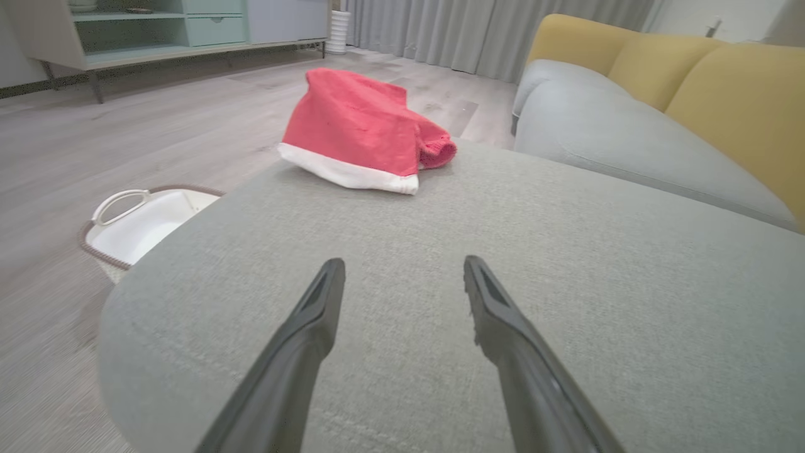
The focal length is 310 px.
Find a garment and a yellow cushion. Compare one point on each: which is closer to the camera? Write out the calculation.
Garment: pixel (359, 140), depth: about 30.4 cm
Yellow cushion: pixel (655, 61), depth: about 162.1 cm
Depths: 30.4 < 162.1
Answer: garment
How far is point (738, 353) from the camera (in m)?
0.214
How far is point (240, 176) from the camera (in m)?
1.032
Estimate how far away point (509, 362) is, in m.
0.073
